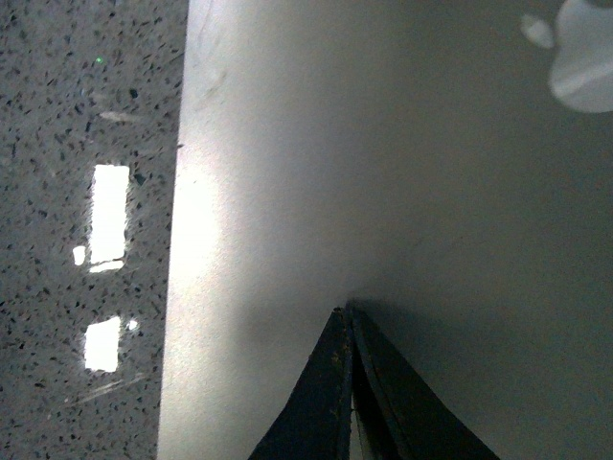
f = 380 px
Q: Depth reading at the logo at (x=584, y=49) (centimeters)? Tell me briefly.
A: 9.8 cm from the camera.
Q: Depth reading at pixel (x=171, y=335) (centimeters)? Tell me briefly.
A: 10.8 cm from the camera.
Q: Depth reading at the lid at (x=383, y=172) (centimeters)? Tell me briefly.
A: 10.0 cm from the camera.
